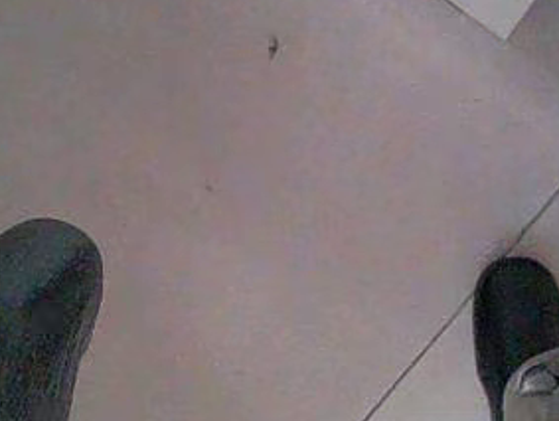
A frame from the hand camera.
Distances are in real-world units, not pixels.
The Euclidean distance from pixel (506, 82) to pixel (516, 18) measures 0.089 meters.
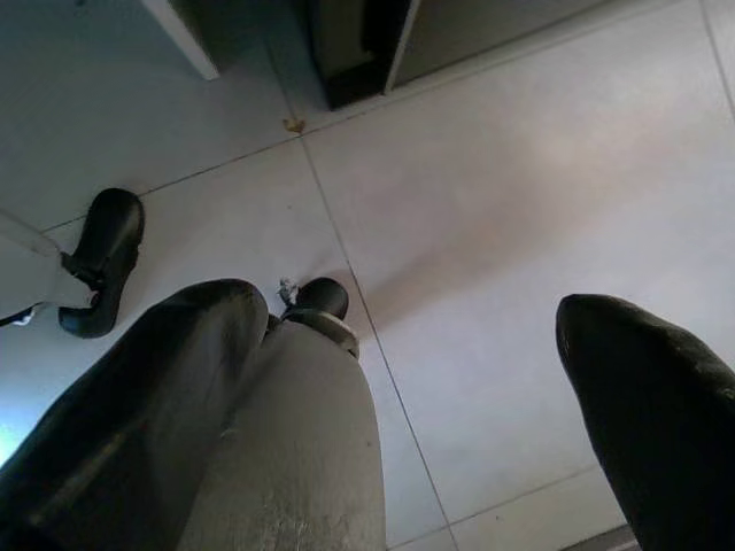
The Euclidean distance from pixel (404, 86) to pixel (432, 372) measures 0.382 meters.
